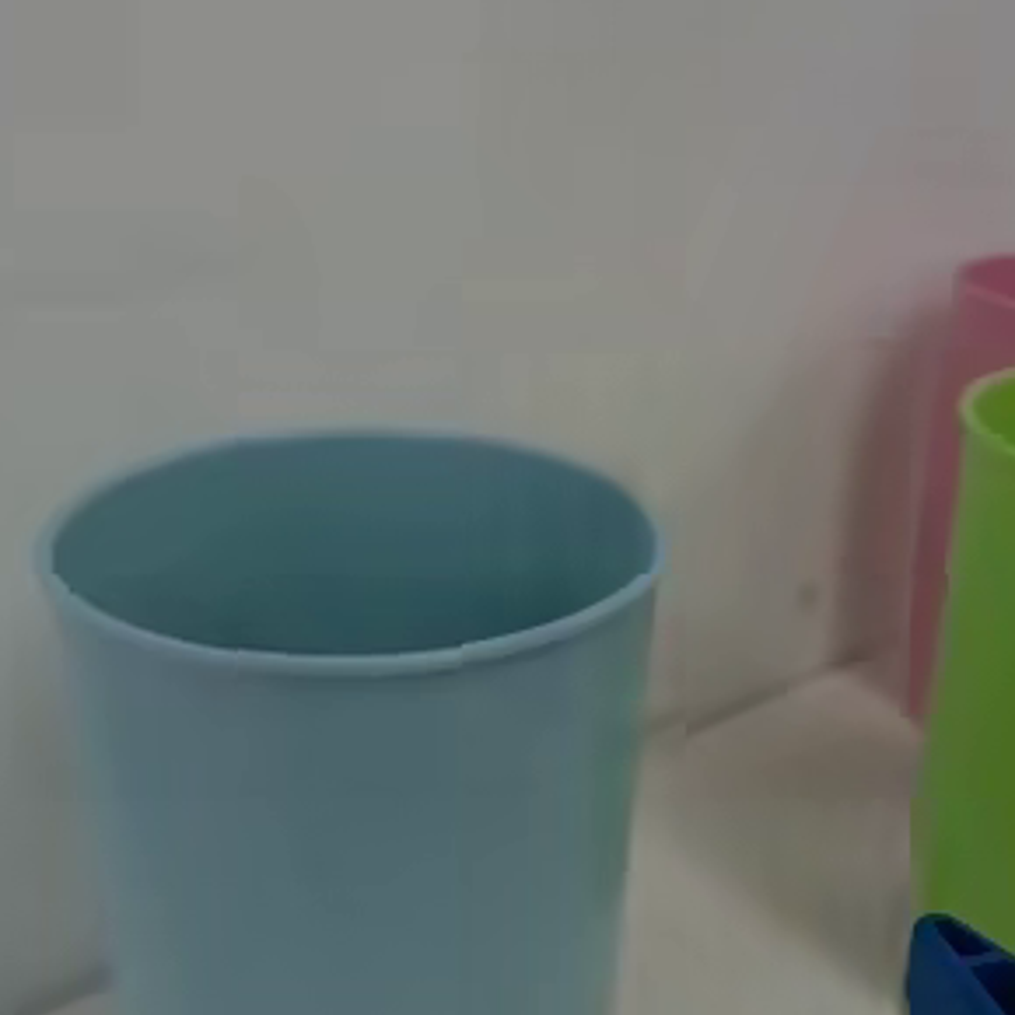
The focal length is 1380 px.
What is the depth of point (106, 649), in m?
0.319
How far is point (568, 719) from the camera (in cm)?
32.6
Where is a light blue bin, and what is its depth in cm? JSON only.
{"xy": [362, 789], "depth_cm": 31.2}
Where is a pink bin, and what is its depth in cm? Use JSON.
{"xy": [985, 299], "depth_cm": 59.6}
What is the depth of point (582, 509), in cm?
40.0
